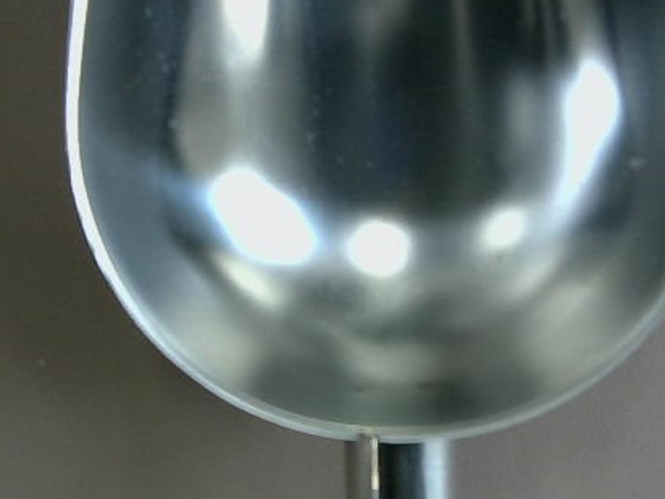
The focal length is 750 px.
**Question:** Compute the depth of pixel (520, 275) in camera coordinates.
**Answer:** 0.134 meters

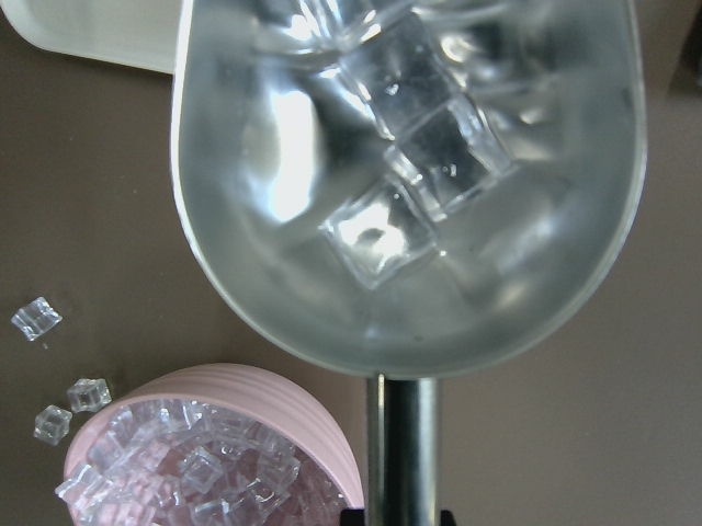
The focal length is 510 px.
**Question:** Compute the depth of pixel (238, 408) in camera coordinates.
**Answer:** 0.281 meters

